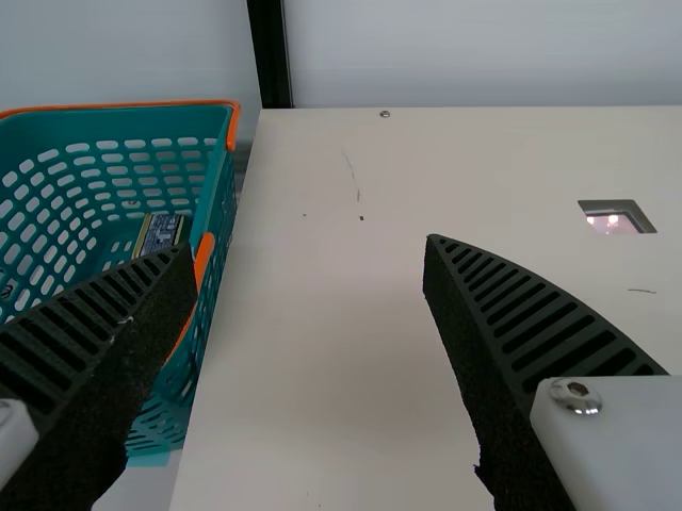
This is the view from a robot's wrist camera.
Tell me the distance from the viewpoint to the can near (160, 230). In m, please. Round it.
The camera is 0.45 metres from the can near (160, 230).
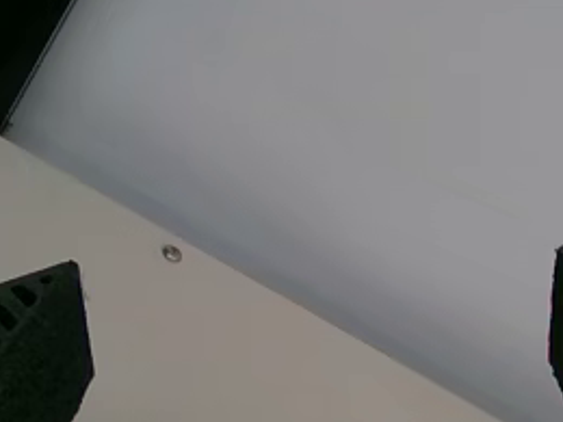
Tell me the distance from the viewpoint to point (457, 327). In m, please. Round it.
The camera is 0.65 metres from point (457, 327).
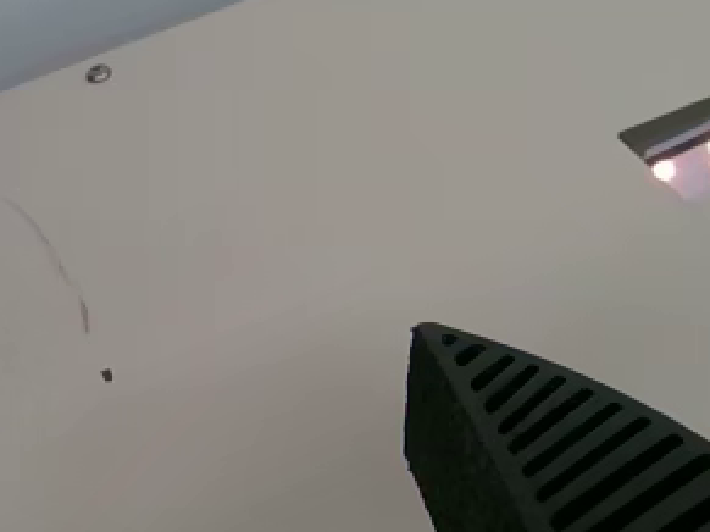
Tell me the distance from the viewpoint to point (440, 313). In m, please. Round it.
The camera is 0.37 metres from point (440, 313).
